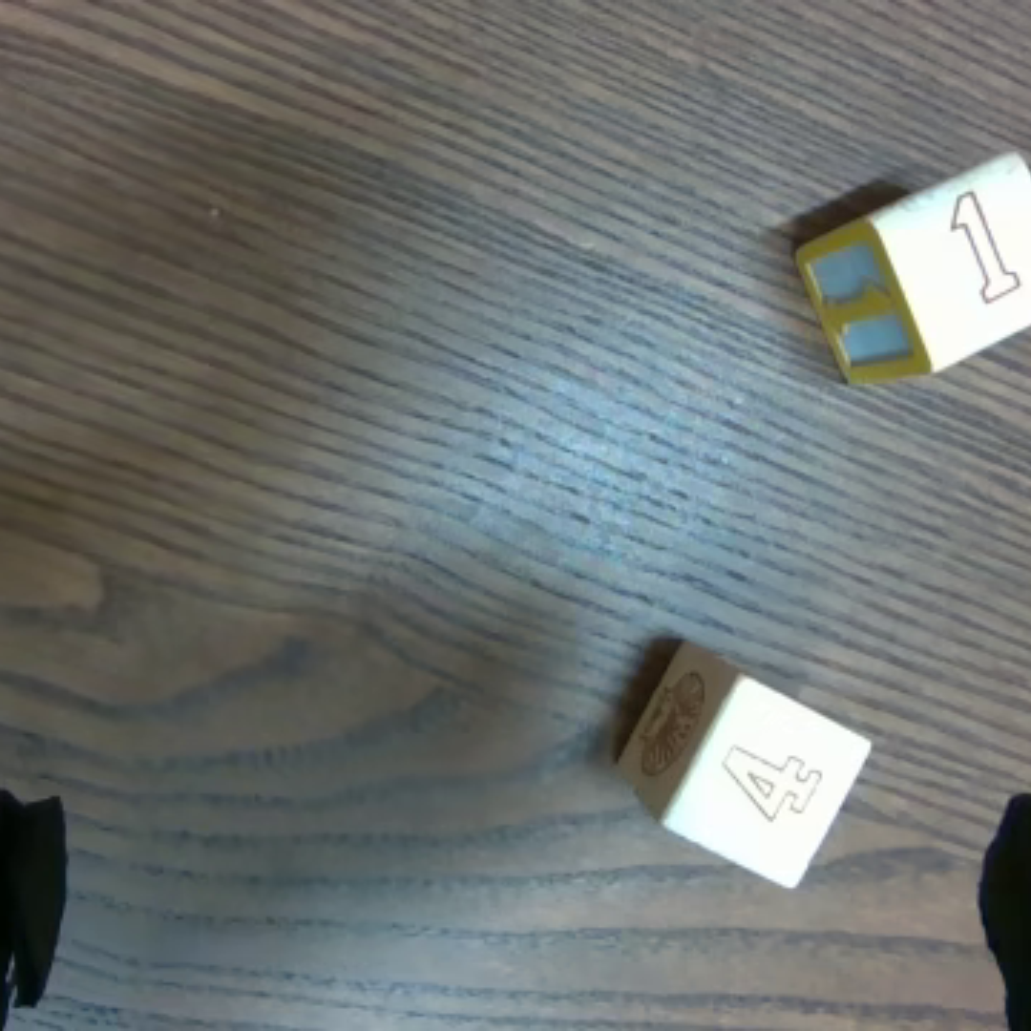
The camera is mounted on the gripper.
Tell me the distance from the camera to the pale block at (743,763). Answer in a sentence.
The camera sees the pale block at (743,763) at a depth of 16.2 cm.

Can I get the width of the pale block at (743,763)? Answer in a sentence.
In reality, the pale block at (743,763) is 3.9 cm wide.

